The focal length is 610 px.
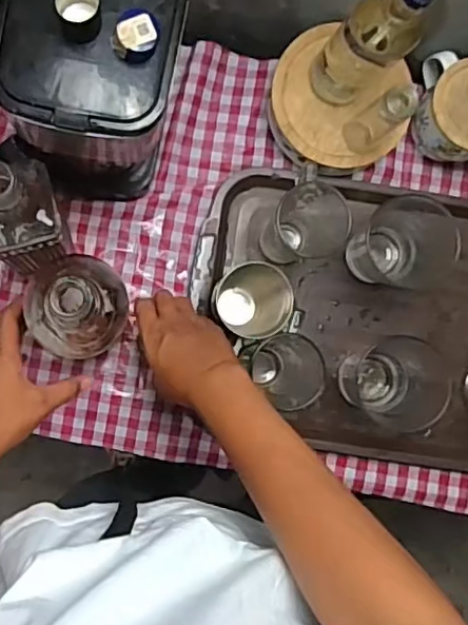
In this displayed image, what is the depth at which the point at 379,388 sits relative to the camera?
716 mm

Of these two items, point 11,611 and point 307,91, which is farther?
point 307,91

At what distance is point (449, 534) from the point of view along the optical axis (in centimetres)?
150.7

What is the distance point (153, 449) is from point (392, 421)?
270 millimetres

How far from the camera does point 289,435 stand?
0.46 m

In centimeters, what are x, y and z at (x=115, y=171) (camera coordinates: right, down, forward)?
(-13.2, -15.5, 65.5)

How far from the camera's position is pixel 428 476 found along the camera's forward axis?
2.389 ft

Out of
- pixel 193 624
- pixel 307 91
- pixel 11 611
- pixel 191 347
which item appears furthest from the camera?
pixel 307 91

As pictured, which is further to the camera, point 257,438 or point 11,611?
point 257,438

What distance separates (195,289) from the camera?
0.69m

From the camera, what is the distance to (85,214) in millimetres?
667

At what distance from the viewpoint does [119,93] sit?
43.7 cm

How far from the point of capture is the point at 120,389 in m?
0.67

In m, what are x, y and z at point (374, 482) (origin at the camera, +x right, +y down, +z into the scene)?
(0.154, 0.192, 0.720)

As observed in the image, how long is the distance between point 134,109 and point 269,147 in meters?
0.29

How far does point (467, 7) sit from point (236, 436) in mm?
478

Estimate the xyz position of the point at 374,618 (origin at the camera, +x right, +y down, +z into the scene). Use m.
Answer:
(0.081, 0.181, 0.378)

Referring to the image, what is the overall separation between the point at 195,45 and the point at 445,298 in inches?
15.90

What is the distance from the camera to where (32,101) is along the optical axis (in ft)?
1.40

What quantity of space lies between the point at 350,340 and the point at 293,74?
0.30 metres

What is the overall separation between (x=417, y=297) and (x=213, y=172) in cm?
27.5

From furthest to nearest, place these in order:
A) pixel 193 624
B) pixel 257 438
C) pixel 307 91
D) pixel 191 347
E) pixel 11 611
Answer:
1. pixel 307 91
2. pixel 191 347
3. pixel 257 438
4. pixel 11 611
5. pixel 193 624

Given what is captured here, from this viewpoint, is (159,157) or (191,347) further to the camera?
(159,157)
